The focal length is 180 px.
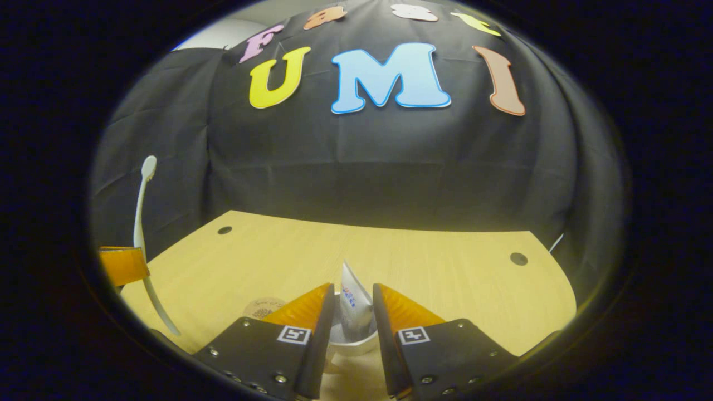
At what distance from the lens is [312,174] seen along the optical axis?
596mm

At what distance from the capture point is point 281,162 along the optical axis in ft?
2.033

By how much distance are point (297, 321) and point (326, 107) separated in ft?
2.037

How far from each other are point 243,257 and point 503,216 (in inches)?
29.74

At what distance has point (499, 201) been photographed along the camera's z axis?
1.411ft

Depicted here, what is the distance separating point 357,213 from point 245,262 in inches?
15.09

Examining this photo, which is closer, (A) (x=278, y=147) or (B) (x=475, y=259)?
(B) (x=475, y=259)

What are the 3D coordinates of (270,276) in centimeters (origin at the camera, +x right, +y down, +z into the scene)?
(-17.1, 15.8, 29.5)

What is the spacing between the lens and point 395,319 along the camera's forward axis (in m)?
0.080

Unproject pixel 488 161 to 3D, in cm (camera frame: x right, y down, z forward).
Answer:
(38.0, -14.4, 40.5)

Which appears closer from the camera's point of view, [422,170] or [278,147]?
[422,170]

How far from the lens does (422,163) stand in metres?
0.473

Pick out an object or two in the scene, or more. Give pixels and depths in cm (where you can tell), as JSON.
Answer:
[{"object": "table", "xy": [446, 268], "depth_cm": 29.6}, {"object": "cup", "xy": [350, 345]}, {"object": "toothpaste", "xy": [354, 301], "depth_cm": 10.8}, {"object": "round coaster", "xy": [261, 307], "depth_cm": 21.9}, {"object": "toothbrush", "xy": [138, 233]}]

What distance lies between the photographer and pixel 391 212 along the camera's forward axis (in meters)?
0.553

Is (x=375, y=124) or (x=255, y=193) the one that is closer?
(x=375, y=124)

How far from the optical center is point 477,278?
9.84 inches

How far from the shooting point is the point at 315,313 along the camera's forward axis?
0.285ft

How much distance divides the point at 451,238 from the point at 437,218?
0.427ft
